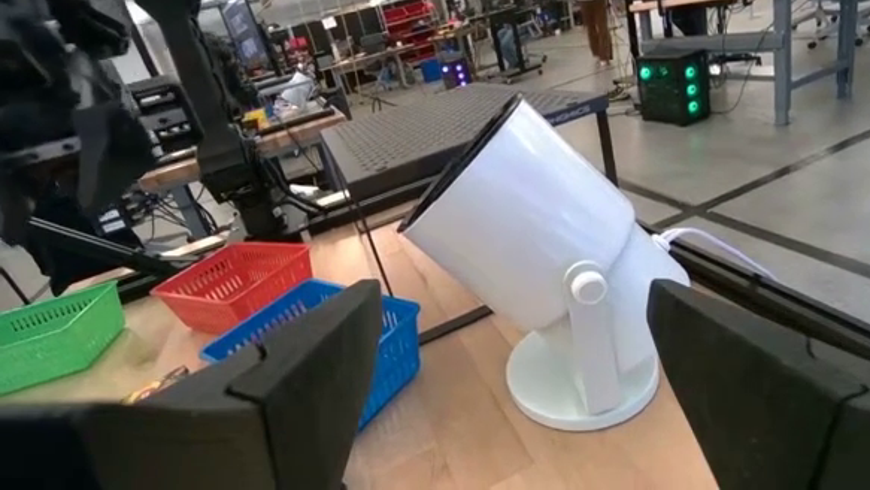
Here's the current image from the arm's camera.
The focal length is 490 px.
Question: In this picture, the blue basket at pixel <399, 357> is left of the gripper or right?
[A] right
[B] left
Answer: [B]

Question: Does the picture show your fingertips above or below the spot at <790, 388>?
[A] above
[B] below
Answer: [A]

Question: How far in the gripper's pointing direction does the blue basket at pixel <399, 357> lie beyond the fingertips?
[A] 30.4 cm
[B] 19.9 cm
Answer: [B]

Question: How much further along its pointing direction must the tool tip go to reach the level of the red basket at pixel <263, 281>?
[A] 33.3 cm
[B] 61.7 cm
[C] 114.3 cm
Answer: [A]

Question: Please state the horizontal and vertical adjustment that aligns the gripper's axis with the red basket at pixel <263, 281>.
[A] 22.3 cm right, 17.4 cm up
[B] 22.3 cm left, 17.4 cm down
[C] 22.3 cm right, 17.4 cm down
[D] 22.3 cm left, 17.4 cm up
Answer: [B]

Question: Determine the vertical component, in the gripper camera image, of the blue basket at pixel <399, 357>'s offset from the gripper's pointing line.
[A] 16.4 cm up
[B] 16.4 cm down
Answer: [B]

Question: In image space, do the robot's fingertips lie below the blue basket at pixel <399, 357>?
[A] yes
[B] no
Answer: [B]

